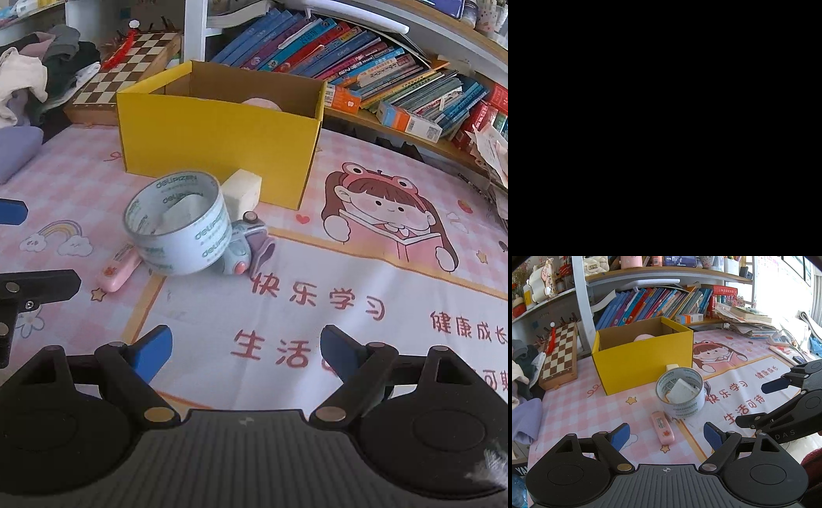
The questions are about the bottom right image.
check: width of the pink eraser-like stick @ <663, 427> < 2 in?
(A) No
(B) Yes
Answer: B
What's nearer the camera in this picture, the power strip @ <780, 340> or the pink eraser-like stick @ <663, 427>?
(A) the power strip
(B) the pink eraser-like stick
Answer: B
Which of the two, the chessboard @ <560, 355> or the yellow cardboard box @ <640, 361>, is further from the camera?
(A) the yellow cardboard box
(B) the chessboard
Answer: B
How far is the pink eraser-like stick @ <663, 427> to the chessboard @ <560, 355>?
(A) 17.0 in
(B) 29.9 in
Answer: A
